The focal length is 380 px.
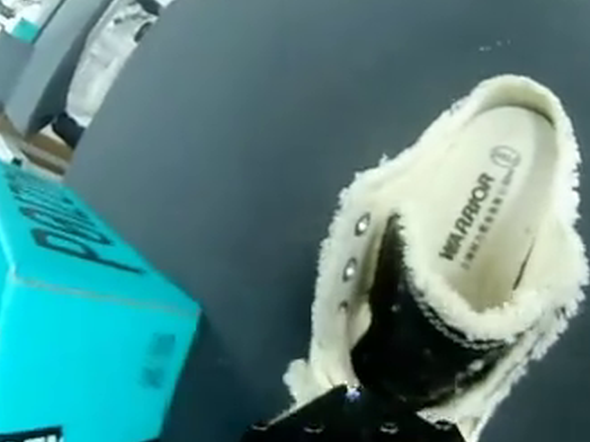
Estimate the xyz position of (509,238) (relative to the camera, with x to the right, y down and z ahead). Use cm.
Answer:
(10.5, 0.7, 16.6)

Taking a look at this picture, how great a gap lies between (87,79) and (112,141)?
299.8 centimetres

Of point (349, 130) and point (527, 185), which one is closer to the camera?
point (527, 185)

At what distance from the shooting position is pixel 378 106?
0.862ft

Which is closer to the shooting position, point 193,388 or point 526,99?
point 526,99

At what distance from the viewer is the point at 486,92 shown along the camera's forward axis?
0.574ft

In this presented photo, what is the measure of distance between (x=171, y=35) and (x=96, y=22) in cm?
68.6

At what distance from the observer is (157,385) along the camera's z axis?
26.3 centimetres

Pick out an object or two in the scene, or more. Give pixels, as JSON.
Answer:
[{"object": "dark shoe tongue", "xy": [407, 327]}]

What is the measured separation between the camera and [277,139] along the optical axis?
30.2cm

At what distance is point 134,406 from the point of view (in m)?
0.248

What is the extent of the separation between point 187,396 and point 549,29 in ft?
1.318

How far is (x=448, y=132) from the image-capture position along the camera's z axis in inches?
6.96

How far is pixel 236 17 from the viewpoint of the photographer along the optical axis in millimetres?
411

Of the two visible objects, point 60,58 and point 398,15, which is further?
point 60,58

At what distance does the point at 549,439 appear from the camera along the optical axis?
0.469 ft

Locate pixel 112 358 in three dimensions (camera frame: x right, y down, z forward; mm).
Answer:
(-126, 87, 223)

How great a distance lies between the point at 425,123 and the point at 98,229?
0.325 metres
